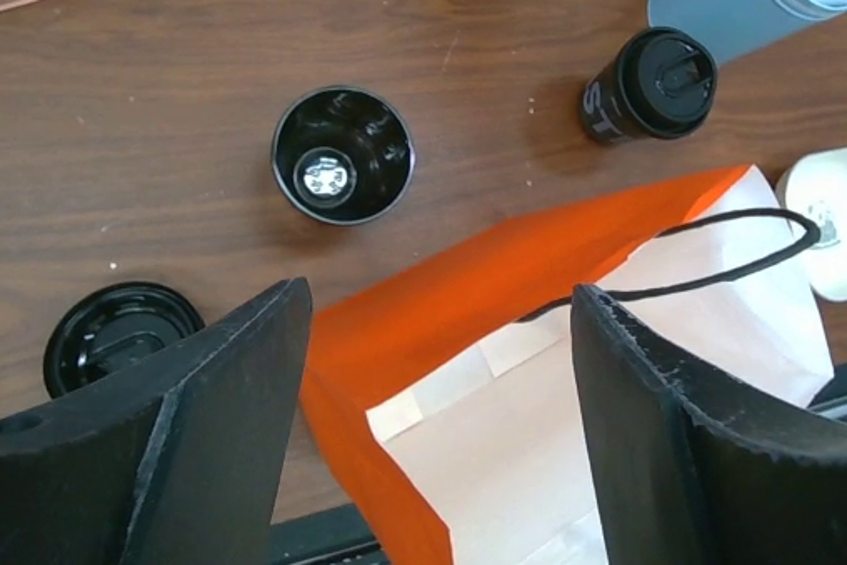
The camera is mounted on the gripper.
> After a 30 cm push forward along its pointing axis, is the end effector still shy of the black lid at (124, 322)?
no
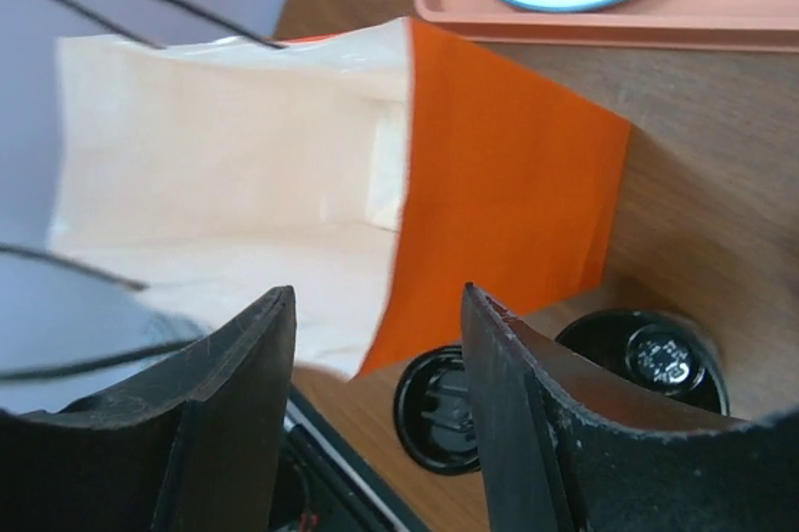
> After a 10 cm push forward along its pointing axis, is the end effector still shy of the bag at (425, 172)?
no
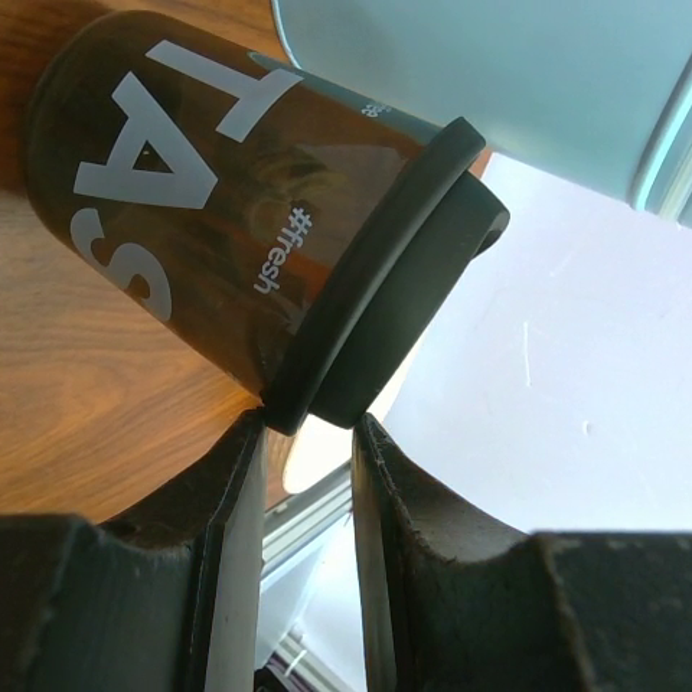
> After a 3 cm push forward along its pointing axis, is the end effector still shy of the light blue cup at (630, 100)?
yes
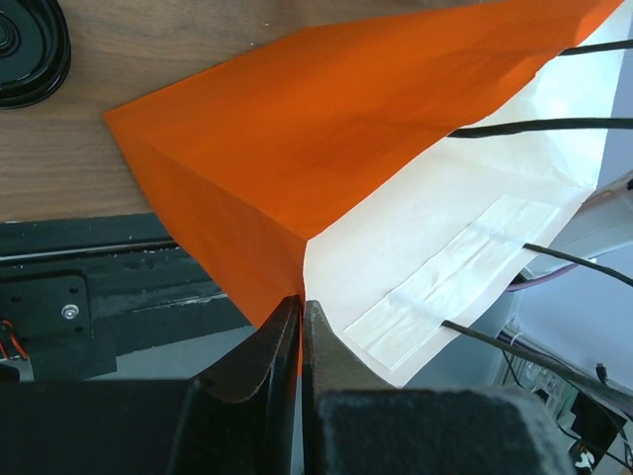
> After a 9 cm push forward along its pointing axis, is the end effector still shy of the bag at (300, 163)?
no
